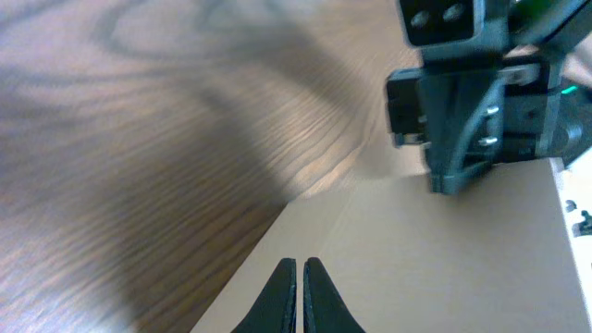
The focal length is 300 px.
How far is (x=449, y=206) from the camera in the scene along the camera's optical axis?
6.47 inches

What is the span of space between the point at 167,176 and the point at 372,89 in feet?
1.50

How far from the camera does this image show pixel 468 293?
0.12 metres

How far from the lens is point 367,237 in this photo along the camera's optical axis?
184 millimetres

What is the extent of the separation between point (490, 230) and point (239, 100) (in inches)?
10.57

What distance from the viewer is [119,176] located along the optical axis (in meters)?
0.22

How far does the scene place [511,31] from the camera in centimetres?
21.2

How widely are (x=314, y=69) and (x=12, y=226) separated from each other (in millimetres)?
389

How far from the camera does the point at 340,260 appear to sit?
0.18 metres

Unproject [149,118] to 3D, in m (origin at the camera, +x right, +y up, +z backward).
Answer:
(-0.126, 0.041, -0.253)

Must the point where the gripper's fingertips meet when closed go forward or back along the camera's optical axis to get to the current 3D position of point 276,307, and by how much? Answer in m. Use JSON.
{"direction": "back", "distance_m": 0.032}

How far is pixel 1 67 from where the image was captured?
0.630 feet

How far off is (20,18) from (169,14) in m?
0.12

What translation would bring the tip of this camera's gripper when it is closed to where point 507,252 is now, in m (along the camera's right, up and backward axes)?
(0.090, -0.002, -0.031)

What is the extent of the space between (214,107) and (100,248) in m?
0.16

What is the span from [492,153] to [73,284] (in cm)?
27.7

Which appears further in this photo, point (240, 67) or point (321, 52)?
point (321, 52)

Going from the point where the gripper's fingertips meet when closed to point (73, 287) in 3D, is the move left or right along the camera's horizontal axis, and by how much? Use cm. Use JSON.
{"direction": "left", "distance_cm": 14.1}

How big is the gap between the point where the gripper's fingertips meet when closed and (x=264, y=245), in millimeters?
193

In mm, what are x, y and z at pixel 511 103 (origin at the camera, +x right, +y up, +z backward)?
(137, 41, -190)

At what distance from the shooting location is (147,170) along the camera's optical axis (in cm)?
24.0

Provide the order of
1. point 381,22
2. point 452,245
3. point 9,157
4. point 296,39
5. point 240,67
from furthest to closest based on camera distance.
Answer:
point 381,22, point 296,39, point 240,67, point 9,157, point 452,245

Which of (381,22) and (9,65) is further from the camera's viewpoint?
(381,22)

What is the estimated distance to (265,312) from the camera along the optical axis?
6.1cm

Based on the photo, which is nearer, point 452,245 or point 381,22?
point 452,245

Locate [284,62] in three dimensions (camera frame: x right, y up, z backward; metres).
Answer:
(-0.019, 0.143, -0.412)

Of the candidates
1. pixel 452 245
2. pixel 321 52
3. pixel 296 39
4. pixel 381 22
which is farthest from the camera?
pixel 381 22
